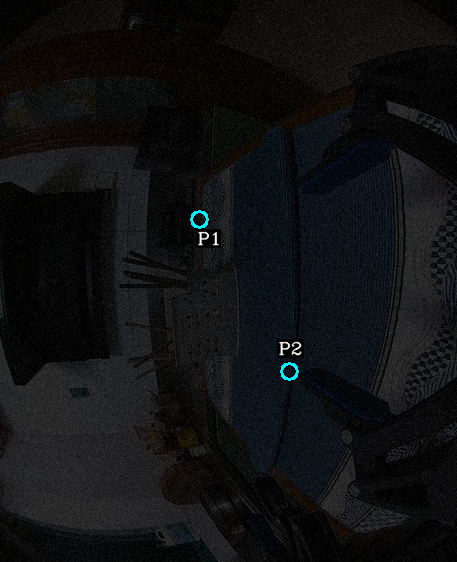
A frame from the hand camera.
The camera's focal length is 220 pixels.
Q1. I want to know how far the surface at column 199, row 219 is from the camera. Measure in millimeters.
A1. 692 millimetres.

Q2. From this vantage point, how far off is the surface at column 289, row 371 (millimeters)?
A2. 323 millimetres.

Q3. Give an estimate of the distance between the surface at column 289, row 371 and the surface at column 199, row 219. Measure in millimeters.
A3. 540 millimetres.

